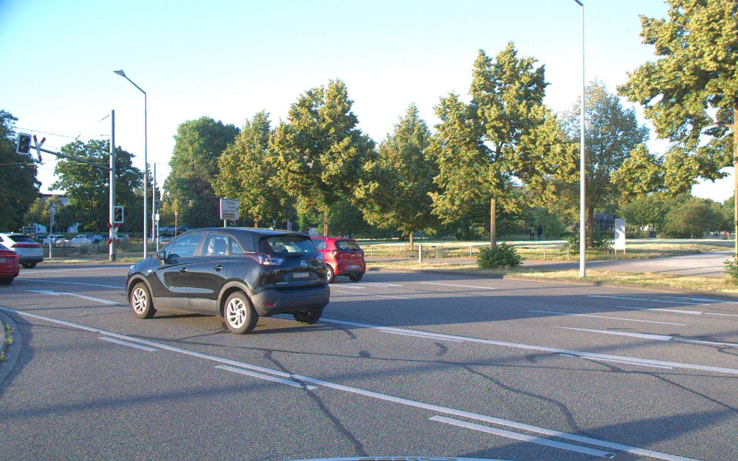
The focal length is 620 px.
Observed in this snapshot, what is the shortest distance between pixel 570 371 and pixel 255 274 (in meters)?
4.58

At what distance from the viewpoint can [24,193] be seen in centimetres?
5857

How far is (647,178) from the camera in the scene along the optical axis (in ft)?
68.2

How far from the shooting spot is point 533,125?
25.8 m

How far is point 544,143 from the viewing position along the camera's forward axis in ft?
81.6

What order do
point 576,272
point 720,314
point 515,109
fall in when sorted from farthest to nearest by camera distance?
1. point 515,109
2. point 576,272
3. point 720,314

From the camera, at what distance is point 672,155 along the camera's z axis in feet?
67.3

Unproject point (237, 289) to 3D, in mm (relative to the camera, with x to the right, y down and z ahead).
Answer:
(-2093, 916, 9423)

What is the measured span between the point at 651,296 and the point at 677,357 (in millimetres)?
9202

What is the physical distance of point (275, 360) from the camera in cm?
745

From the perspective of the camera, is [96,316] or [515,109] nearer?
[96,316]

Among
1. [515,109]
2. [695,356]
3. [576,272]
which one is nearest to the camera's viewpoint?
[695,356]

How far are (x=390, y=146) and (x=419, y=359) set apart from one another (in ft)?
109

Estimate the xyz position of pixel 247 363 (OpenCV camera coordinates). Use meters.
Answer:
(-1.49, 1.52, 7.25)

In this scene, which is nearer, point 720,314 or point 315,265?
point 315,265

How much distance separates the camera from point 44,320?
1078cm

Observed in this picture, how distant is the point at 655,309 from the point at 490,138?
1273cm

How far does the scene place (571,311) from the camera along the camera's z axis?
12.8m

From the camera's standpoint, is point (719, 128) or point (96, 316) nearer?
point (96, 316)

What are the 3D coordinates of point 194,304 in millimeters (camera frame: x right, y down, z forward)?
(-2914, 1199, 10031)

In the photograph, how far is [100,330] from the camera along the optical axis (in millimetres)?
9769

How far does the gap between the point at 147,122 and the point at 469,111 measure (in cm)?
2089

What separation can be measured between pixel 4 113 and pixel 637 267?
5638 cm
